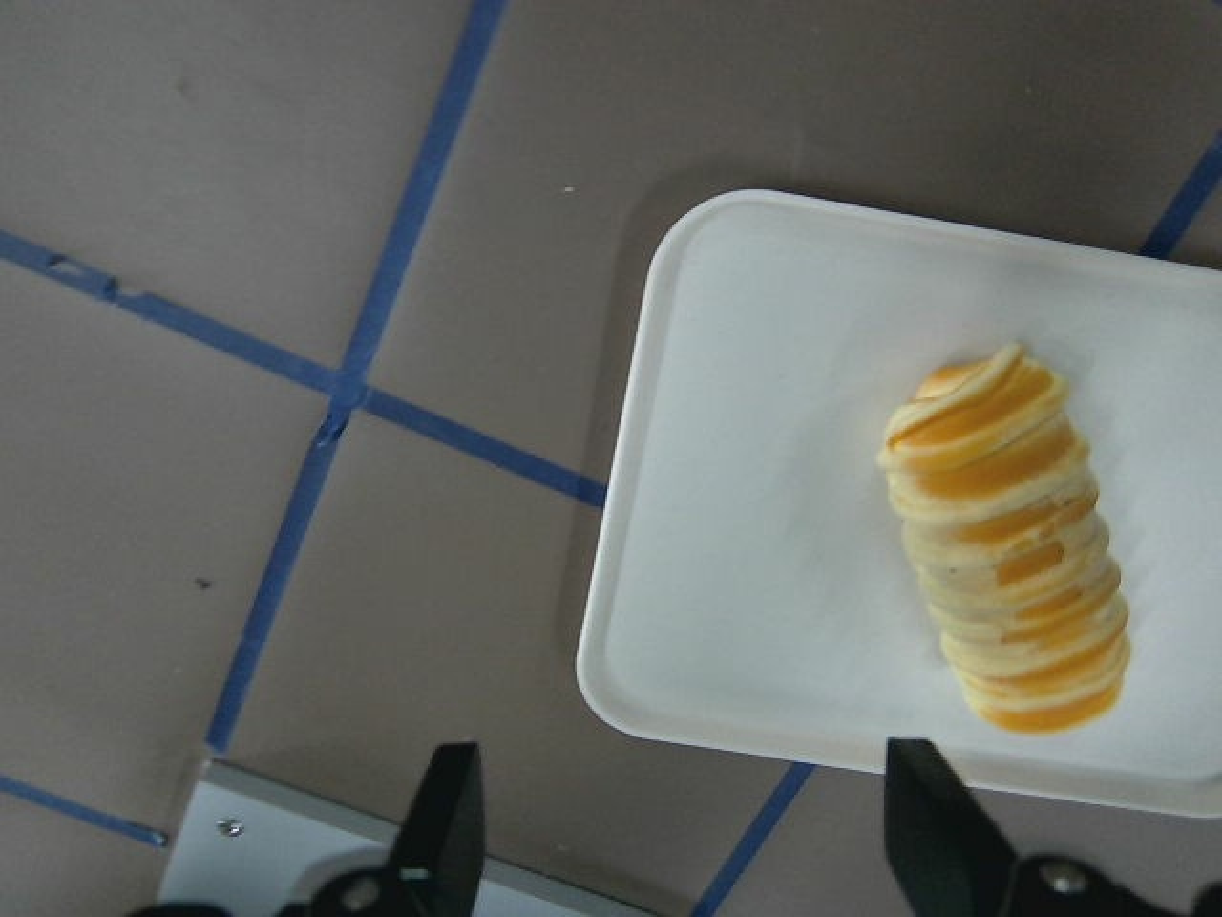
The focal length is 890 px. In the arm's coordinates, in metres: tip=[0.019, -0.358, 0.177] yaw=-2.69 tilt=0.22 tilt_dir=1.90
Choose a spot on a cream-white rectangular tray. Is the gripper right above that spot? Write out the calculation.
Cream-white rectangular tray: pixel (757, 621)
Going straight down, the gripper lands at: (658, 458)
Gap right in the image ~ 0.038 m
Gap up in the image ~ -0.071 m
Image right, in the arm's axes = (cos(yaw), sin(yaw)) = (cos(-2.69), sin(-2.69)) = (-0.900, -0.436)
Image up, in the arm's axes = (-sin(yaw), cos(yaw)) = (0.436, -0.900)
Move = gap right * image right + gap up * image up = 0.038 * (-0.900, -0.436) + (-0.071) * (0.436, -0.900) = (-0.065, 0.047) m
Target = tip + move = (0.019, -0.358) + (-0.065, 0.047) = (-0.046, -0.311) m
Distance to move = sqrt((-0.065)**2 + 0.047**2) = 0.080 m
Lined up (within 0.02 m)? 0.080 >= 0.02, so no
